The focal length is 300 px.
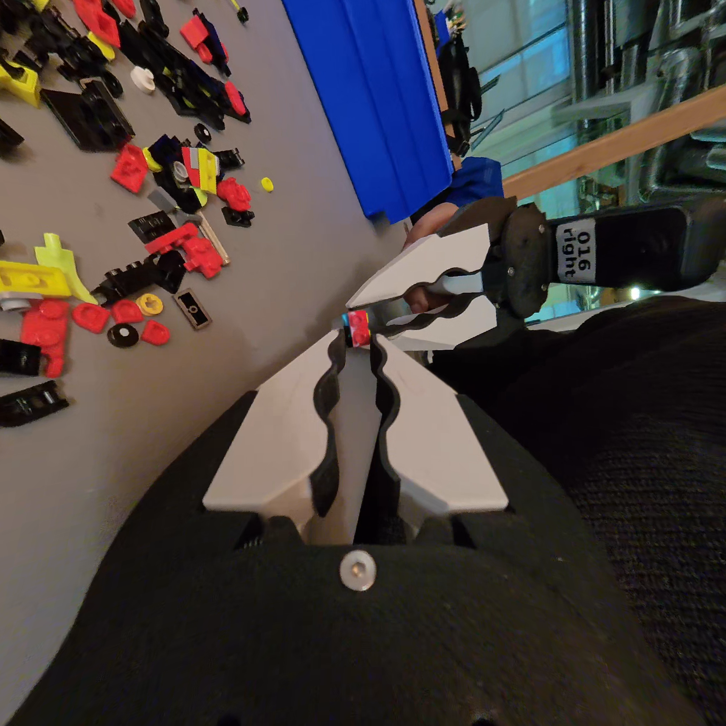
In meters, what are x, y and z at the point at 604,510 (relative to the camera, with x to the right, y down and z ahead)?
(0.130, 0.080, 0.164)

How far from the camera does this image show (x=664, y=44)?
2970 millimetres

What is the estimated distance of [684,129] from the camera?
2.02m

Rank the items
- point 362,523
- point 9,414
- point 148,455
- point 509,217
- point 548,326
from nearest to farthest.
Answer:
point 9,414
point 148,455
point 509,217
point 362,523
point 548,326

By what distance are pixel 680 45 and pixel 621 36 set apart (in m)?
0.84

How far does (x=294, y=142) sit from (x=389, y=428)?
0.26m

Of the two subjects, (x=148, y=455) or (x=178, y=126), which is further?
(x=178, y=126)

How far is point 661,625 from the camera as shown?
13.0 centimetres

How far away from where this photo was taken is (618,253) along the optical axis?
174 millimetres

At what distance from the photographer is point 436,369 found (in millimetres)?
374

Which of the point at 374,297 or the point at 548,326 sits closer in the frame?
the point at 374,297

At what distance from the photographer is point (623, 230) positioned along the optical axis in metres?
0.17

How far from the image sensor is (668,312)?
24.6 cm

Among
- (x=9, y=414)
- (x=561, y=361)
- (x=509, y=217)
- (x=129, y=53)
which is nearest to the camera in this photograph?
(x=9, y=414)

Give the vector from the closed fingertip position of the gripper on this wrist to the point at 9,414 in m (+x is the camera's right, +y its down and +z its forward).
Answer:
(-0.085, 0.027, -0.079)

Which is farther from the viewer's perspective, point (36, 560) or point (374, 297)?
point (374, 297)

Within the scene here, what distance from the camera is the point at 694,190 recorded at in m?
2.54

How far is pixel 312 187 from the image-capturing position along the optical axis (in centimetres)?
25.5

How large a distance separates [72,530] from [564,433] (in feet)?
0.83

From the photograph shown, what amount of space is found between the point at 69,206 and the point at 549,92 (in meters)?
6.61

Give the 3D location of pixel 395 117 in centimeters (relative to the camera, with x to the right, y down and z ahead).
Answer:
(3.2, -24.1, 29.8)

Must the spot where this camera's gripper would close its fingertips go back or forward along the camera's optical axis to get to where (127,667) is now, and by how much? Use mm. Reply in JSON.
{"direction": "back", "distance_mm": 112}

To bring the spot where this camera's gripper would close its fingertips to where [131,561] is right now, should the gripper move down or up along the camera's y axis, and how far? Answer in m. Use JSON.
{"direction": "down", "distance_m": 0.050}

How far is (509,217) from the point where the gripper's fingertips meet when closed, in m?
0.13

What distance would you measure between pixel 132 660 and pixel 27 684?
6.2 cm

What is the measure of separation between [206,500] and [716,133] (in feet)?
11.82

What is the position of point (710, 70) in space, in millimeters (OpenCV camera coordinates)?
(2902, -2441, 2543)
